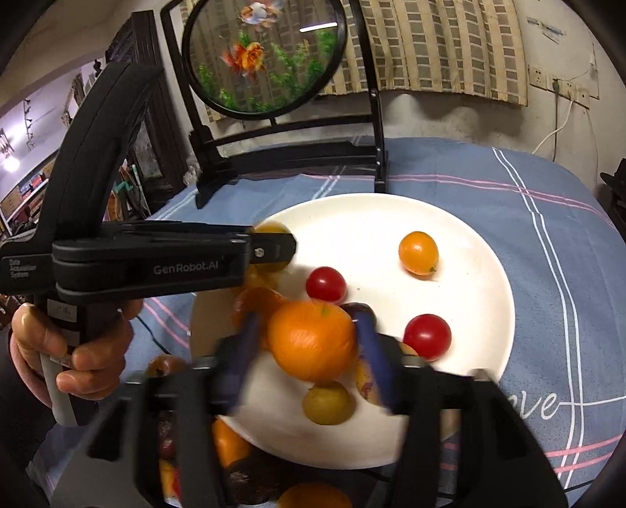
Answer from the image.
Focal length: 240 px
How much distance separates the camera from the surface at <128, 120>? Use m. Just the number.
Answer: 0.064
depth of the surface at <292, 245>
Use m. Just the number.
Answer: 0.154
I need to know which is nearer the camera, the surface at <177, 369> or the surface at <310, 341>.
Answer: surface at <310, 341>
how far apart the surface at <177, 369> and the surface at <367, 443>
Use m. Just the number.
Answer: 0.145
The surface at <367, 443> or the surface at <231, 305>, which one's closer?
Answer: surface at <367, 443>
